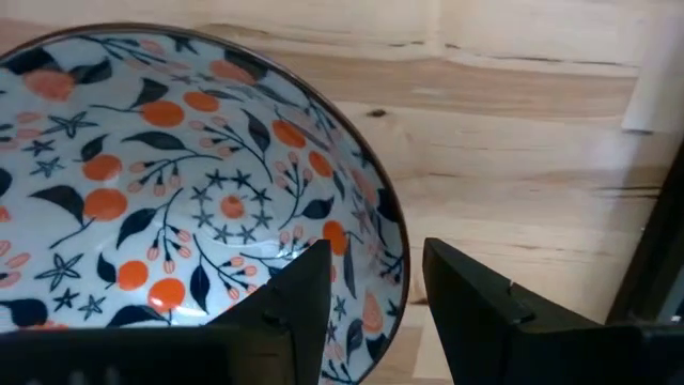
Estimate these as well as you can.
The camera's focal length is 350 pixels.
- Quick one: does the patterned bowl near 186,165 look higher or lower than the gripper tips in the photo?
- The patterned bowl near 186,165 is higher in the photo.
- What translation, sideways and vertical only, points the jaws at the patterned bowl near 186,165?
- Just 67 mm to the left and 22 mm up.
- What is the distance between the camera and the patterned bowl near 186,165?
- I'd estimate 122 mm.
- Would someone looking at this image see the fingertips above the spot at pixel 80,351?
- Yes.
